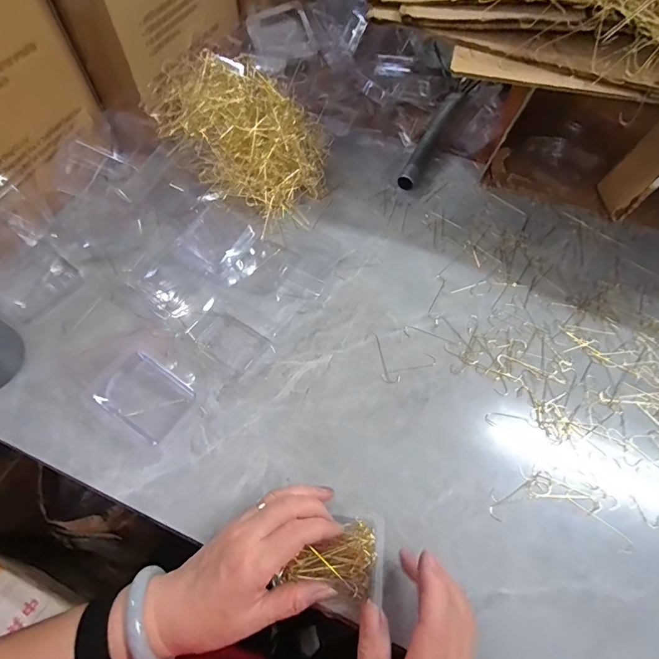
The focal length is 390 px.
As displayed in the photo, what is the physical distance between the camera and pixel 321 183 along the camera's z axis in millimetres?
517

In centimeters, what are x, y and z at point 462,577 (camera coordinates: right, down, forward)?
(11.0, 20.6, 32.3)

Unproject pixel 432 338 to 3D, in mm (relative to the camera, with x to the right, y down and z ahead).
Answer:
(116, 10, 437)

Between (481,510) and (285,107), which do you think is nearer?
(481,510)

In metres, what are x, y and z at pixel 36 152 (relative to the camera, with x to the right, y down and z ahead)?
(-0.346, -0.209, 0.460)

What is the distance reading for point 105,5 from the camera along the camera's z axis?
0.417 m

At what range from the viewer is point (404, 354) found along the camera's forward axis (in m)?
0.425

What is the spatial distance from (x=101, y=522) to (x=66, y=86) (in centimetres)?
60.2

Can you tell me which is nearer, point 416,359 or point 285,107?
point 416,359

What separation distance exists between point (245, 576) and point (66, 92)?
0.558 metres

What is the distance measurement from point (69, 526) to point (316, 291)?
0.516 meters

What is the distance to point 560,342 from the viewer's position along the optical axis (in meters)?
0.443

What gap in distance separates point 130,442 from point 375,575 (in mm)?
244

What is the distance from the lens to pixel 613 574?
337mm

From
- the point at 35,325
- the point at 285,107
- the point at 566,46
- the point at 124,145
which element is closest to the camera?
the point at 566,46

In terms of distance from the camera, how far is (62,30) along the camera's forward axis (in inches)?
17.52

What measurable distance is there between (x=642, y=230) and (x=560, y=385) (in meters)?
0.303

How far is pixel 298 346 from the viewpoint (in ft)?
1.390

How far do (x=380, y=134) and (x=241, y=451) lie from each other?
509 mm

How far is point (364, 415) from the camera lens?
15.34 inches

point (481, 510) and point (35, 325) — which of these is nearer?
point (481, 510)

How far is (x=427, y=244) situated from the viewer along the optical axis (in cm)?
51.0

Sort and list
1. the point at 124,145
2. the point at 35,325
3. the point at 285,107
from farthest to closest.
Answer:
the point at 124,145 → the point at 285,107 → the point at 35,325
